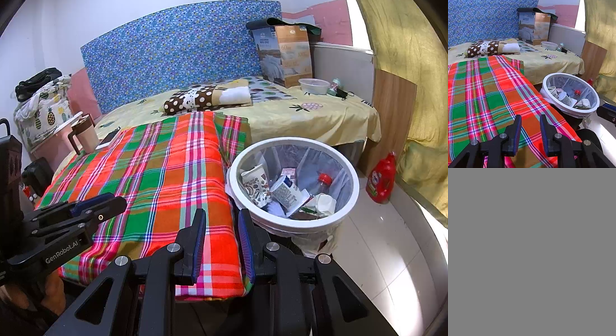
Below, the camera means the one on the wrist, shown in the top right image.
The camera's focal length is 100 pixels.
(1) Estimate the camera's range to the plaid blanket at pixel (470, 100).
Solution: 23.1 centimeters
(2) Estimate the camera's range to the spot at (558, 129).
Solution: 19.5 centimeters
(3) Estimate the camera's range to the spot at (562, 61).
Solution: 88.5 centimeters
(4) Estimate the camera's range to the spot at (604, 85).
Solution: 90.7 centimeters
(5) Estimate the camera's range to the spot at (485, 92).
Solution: 26.3 centimeters
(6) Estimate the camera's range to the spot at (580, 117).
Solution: 26.3 centimeters
